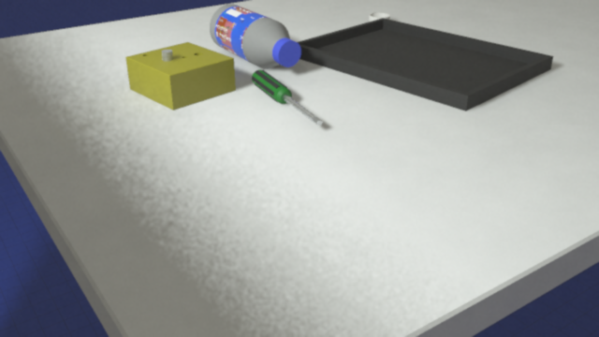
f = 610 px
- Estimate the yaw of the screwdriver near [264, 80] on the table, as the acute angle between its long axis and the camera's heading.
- Approx. 26°.
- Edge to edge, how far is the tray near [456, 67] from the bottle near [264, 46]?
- Approx. 0.7 in.
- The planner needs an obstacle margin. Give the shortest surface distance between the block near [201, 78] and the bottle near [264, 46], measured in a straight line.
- Approx. 1.9 in.
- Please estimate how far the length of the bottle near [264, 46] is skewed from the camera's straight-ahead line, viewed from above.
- Approx. 34°.
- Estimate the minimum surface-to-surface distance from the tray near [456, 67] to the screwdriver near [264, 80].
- Approx. 3.4 in.
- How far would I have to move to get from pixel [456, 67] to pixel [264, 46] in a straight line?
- Approx. 8.8 in.
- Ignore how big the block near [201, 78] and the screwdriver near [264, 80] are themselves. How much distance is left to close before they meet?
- Approx. 0.8 in.
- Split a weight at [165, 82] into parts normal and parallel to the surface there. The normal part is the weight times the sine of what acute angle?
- Approx. 0°.
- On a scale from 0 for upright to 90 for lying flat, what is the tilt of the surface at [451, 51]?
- Approx. 89°.
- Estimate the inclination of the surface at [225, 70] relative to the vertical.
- Approx. 0°.
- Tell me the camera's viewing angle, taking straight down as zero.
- Approx. 62°.
